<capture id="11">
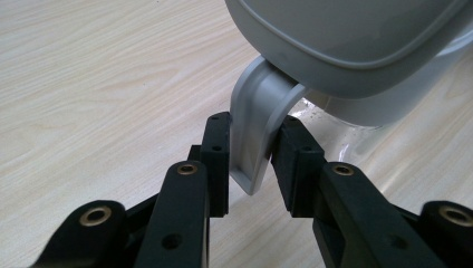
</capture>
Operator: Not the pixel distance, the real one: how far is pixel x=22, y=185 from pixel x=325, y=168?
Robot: 186 millimeters
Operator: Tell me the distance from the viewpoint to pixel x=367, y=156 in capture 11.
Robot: 172 millimeters
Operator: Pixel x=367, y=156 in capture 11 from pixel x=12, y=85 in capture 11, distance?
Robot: 295 millimeters
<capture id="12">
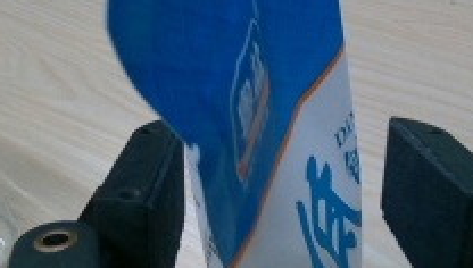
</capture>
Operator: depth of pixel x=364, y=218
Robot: 252 millimeters
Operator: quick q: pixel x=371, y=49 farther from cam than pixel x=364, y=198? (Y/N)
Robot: Y
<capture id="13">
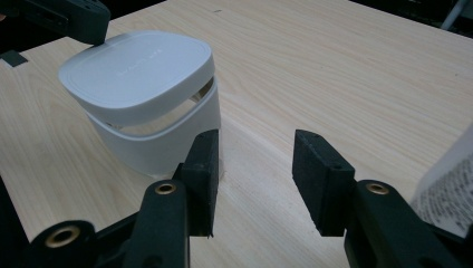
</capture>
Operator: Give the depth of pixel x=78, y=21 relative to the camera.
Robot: 144 millimeters
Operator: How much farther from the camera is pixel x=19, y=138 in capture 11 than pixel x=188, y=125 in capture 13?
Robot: 40 millimeters
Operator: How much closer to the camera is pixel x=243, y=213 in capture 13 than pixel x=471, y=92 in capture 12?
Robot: 110 millimeters
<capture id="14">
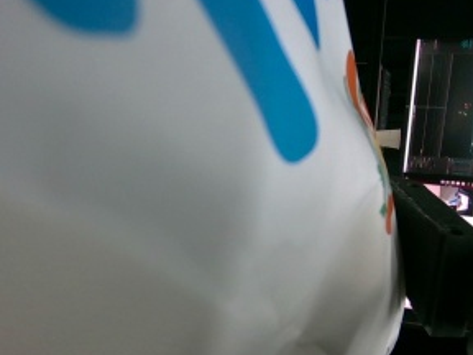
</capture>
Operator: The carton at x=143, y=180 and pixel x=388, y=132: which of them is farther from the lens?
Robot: pixel x=388, y=132
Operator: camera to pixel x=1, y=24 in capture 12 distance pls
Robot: 431 millimeters
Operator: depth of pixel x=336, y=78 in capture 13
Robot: 318 millimeters
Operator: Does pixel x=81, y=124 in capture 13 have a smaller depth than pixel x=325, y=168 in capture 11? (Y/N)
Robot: N
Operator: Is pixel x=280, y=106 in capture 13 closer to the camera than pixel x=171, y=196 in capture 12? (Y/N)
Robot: N
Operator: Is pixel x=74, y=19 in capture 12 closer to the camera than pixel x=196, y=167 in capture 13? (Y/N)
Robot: N
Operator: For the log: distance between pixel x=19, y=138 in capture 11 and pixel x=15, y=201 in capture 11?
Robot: 53 millimeters
